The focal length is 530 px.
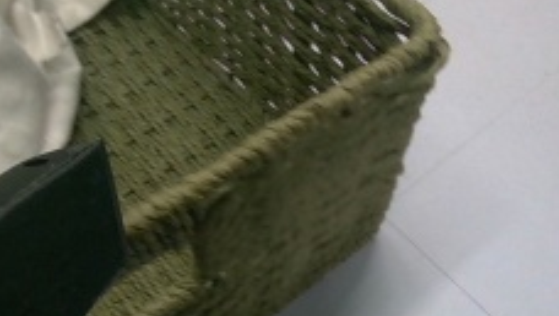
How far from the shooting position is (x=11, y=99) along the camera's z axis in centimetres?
20.1

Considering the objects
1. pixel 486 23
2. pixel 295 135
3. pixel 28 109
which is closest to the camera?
pixel 295 135

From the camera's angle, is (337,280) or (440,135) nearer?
(337,280)

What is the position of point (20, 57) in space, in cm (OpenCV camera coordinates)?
(-9.3, -3.6, 20.7)

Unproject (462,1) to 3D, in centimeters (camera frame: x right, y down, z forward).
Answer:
(11.8, -10.1, 34.2)

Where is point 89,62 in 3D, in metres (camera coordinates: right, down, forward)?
(-0.097, -0.049, 0.293)

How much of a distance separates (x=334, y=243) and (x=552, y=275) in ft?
0.347

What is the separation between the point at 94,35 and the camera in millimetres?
305

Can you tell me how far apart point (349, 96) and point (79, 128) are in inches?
6.98

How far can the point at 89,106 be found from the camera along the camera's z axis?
27.5 centimetres

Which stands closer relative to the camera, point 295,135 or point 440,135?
point 295,135

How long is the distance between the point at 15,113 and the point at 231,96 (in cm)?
10.7

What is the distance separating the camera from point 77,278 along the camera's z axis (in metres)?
0.078

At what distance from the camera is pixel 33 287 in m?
0.070

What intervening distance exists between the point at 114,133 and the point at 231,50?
0.070 metres

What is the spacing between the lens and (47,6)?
0.296 meters

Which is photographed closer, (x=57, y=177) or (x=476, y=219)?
(x=57, y=177)

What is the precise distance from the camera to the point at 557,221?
24.1cm

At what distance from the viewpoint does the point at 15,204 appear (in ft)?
0.223

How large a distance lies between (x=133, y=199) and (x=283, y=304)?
0.084 meters

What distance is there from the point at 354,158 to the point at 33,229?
0.103 meters

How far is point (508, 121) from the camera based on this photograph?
280 millimetres

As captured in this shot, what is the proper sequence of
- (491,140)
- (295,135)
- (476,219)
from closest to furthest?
1. (295,135)
2. (476,219)
3. (491,140)
